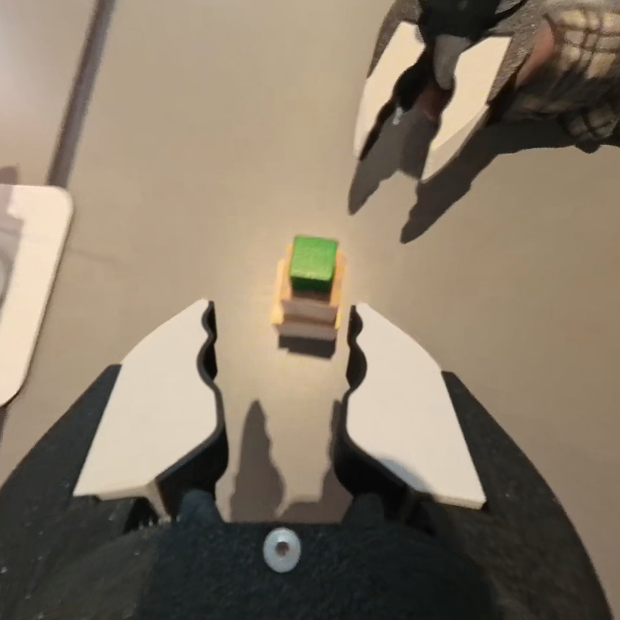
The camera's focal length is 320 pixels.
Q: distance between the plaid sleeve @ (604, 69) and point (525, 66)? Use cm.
Roughly 8 centimeters
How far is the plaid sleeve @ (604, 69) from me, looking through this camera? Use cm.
Roughly 29 centimeters
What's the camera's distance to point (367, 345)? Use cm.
Roughly 10 centimeters
